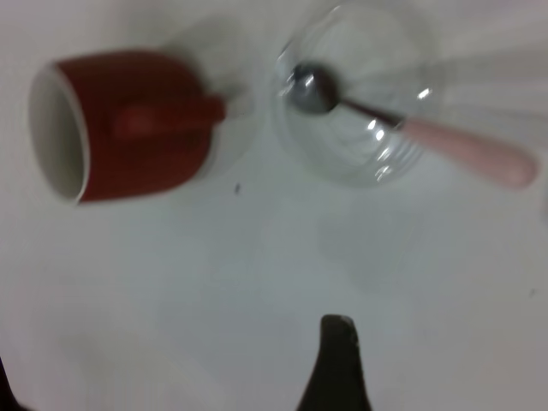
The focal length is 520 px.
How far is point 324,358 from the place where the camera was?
0.103 meters

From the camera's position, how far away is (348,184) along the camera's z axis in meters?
0.280

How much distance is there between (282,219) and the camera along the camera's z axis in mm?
321

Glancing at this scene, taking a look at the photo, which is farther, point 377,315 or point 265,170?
point 265,170

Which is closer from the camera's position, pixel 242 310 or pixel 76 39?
pixel 242 310

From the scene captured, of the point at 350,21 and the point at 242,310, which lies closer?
the point at 350,21

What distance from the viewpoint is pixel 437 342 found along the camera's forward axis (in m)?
0.264

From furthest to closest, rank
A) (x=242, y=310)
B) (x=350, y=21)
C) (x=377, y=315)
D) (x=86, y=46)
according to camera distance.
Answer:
(x=86, y=46) → (x=242, y=310) → (x=377, y=315) → (x=350, y=21)

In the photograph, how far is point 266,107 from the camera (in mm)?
308

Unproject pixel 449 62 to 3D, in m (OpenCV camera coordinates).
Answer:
(0.078, -0.064, 0.228)

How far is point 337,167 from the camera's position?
0.924 feet

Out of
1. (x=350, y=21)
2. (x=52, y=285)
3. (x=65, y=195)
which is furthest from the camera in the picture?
(x=52, y=285)

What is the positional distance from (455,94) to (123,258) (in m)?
0.340

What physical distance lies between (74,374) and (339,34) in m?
0.542

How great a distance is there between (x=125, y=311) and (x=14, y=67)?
10.95 inches

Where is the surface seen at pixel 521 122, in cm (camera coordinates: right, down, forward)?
(10.2, -3.6, 21.3)

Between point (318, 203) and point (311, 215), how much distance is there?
0.010m

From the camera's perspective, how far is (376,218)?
272mm

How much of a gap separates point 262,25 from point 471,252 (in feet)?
0.548

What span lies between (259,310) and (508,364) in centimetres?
16.5

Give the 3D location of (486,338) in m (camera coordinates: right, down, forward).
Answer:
(0.101, 0.060, 0.245)

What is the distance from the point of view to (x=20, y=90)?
0.543 m

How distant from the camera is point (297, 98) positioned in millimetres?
282
